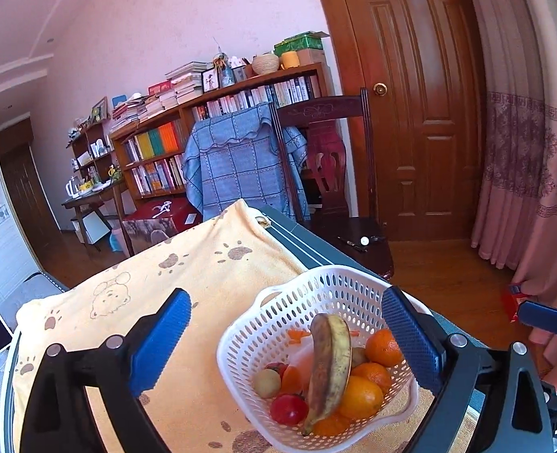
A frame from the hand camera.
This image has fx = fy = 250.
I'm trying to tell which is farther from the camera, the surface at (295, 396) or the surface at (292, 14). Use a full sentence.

From the camera's viewpoint, the farther of the surface at (295, 396) and the surface at (292, 14) is the surface at (292, 14).

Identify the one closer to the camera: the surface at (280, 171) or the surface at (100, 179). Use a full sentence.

Comparing how far the surface at (280, 171) and the surface at (100, 179) are from the camera, the nearer is the surface at (280, 171).

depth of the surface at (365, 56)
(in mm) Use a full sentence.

The surface at (365, 56) is at a depth of 989 mm.

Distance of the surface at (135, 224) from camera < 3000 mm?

yes

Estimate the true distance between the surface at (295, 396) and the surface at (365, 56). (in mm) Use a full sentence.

Measured in 3D, the distance from the surface at (295, 396) to the surface at (365, 56) is 1364 mm.

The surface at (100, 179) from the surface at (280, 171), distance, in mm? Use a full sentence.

Measured point to point, the surface at (100, 179) and the surface at (280, 171) are 1957 mm apart.

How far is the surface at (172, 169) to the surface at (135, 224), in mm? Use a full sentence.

The distance from the surface at (172, 169) to the surface at (135, 224) is 456 mm.

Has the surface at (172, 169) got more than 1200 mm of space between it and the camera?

yes

